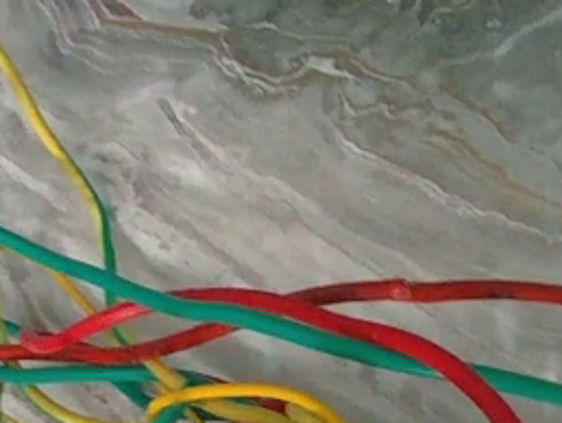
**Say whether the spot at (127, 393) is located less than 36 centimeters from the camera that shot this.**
Yes.

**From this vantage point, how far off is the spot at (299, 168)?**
0.19 meters.

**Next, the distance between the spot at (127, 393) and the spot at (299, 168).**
0.06 meters.

